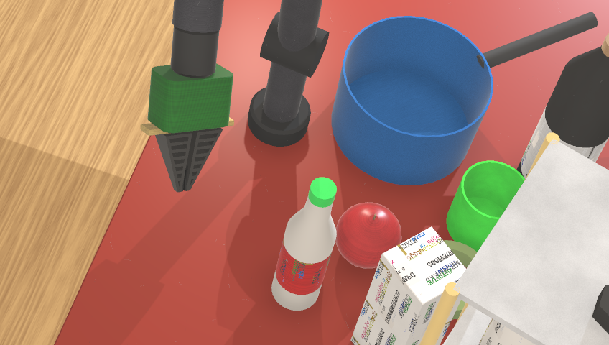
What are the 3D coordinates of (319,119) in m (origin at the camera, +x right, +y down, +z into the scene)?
(0.020, -0.072, 1.978)

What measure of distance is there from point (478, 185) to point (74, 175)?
1296mm

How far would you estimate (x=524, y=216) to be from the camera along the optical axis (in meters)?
1.078

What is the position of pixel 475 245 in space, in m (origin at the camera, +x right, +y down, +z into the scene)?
(0.220, 0.094, 1.879)

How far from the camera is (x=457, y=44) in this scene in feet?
6.444

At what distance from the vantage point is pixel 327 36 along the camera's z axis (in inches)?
71.78

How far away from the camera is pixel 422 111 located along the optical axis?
2.007 metres

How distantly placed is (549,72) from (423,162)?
303 mm

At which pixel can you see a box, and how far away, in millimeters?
(408, 292), 1610 millimeters

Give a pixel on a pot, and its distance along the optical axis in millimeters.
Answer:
[421, 94], 2023 millimeters

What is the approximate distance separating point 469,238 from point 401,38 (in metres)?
0.302

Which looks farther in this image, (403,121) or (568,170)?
(403,121)

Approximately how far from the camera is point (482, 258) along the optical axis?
1052 mm

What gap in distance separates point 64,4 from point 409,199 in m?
1.543

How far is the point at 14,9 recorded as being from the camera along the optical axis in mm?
3222

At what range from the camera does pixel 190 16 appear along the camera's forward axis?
1396 millimetres

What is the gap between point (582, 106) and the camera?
1759 millimetres

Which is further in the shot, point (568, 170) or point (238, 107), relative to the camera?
point (238, 107)
